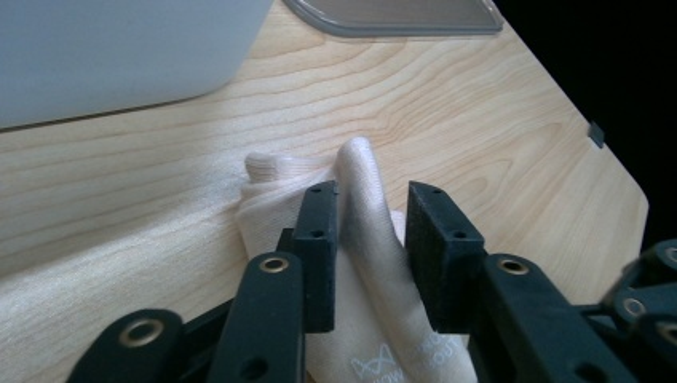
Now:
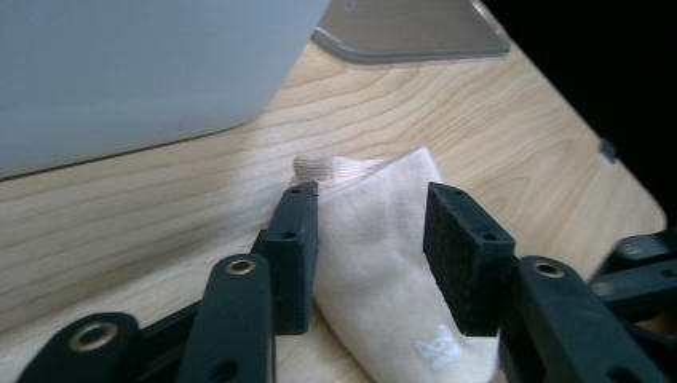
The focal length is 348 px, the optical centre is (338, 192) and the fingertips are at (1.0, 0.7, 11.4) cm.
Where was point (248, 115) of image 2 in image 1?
[212, 84]
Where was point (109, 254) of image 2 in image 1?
[53, 223]
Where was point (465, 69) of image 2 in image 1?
[454, 46]
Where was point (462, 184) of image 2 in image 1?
[443, 162]
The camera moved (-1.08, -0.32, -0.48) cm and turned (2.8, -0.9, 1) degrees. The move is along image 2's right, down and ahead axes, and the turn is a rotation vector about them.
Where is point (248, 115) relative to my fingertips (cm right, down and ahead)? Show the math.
Same point in image 1: (212, 84)
Lens distortion: small
Without the rotation = (212, 84) rotated by (-2.8, 0.9, -1) degrees = (218, 105)
Disparity in x = 218 - 248 = -30 px
Pixels from centre = 218 - 338 = -120 px
Depth = (focal length * move right - pixels from centre * move ahead) / disparity = (348 * (-1.08) - (-120) * (-0.48)) / (-30) = (-375.84 - 57.6) / (-30) = -433.44 / (-30) = 14.4 cm
Right of the camera = (x - centre x) * depth / focal length = (248 - 338) * 14.4 / 348 = -3.7 cm
Down from the camera = (y - centre y) * depth / focal length = (115 - 192) * 14.4 / 348 = -3.2 cm
From the fingertips = (right, down, depth) - fingertips = (-3.7, -3.2, 14.4) - (1.0, 0.7, 11.4) = (-4.7, -3.9, 3.0) cm
Between the fingers? no
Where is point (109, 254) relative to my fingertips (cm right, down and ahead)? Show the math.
Same point in image 1: (53, 223)
Lens distortion: small
Without the rotation = (53, 223) rotated by (-2.8, 0.9, -1) degrees = (61, 245)
Disparity in x = 61 - 109 = -48 px
Pixels from centre = 61 - 338 = -277 px
Depth = (focal length * move right - pixels from centre * move ahead) / disparity = (348 * (-1.08) - (-277) * (-0.48)) / (-48) = (-375.84 - 132.96) / (-48) = -508.8 / (-48) = 10.6 cm
Right of the camera = (x - centre x) * depth / focal length = (109 - 338) * 10.6 / 348 = -7.0 cm
Down from the camera = (y - centre y) * depth / focal length = (254 - 192) * 10.6 / 348 = 1.9 cm
From the fingertips = (right, down, depth) - fingertips = (-7.0, 1.9, 10.6) - (1.0, 0.7, 11.4) = (-8.0, 1.2, -0.8) cm
Between the fingers? no
